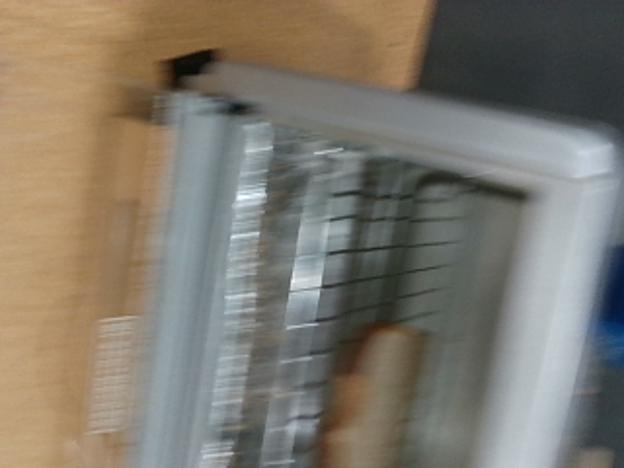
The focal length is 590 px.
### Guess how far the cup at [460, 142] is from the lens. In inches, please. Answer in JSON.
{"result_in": null}

